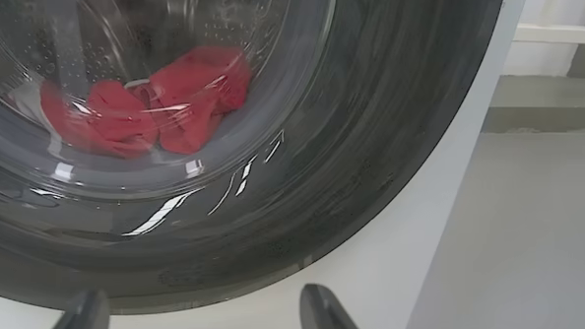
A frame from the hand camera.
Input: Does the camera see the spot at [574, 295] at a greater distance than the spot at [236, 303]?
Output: Yep.
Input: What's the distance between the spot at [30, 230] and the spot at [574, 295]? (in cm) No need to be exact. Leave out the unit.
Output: 89
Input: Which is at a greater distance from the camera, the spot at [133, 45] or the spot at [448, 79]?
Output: spot at [133, 45]
